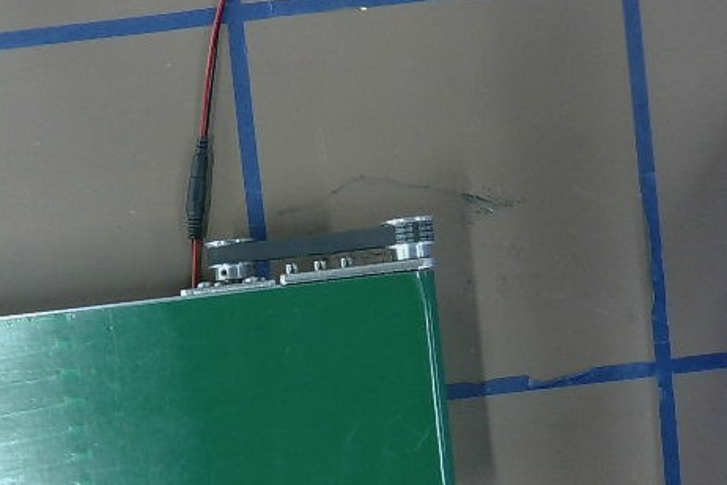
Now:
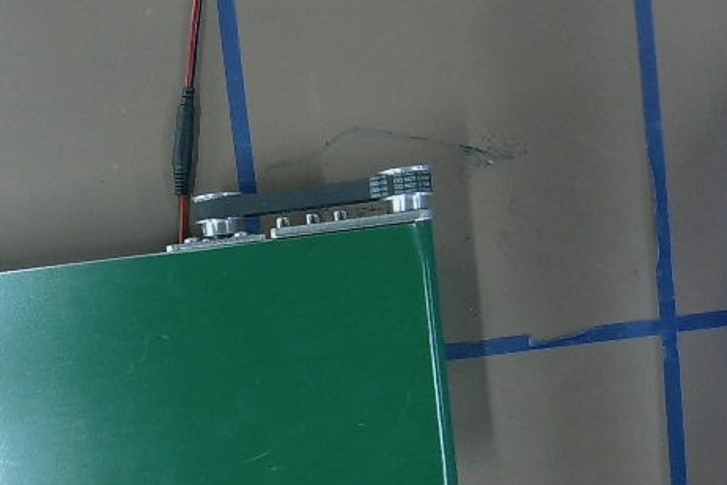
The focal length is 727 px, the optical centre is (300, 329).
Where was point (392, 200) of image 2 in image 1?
[396, 249]
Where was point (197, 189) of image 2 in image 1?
[210, 235]
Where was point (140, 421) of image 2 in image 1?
[153, 458]
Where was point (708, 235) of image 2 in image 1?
[702, 280]
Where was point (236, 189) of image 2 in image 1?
[248, 235]
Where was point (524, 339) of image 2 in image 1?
[524, 380]
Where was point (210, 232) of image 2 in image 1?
[221, 276]
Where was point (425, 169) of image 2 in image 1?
[428, 219]
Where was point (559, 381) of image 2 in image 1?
[558, 421]
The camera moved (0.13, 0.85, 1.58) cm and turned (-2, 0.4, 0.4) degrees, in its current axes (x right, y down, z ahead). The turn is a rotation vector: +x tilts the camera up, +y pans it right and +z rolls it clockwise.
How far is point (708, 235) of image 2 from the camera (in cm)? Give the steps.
Match in image 1: (702, 280)
Lens distortion: small
With the camera's turn undone = (702, 280) rotated by (2, -0.4, -0.4) degrees = (696, 252)
Parallax in y = 252 - 235 = 17 px
Pixels from centre = 252 - 329 = -77 px
Depth = (focal length * move down - pixels from centre * move ahead) / parallax = (727 * 0.85 - (-77) * 1.58) / 17 = (617.95 - (-121.66)) / 17 = 739.61 / 17 = 43.5 cm
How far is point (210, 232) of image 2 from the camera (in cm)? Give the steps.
Match in image 1: (221, 276)
Lens distortion: small
With the camera's turn undone = (221, 276) rotated by (2, -0.4, -0.4) degrees = (215, 251)
Parallax in y = 251 - 232 = 19 px
Pixels from centre = 251 - 329 = -78 px
Depth = (focal length * move down - pixels from centre * move ahead) / parallax = (727 * 0.85 - (-78) * 1.58) / 19 = (617.95 - (-123.24)) / 19 = 741.19 / 19 = 39.0 cm
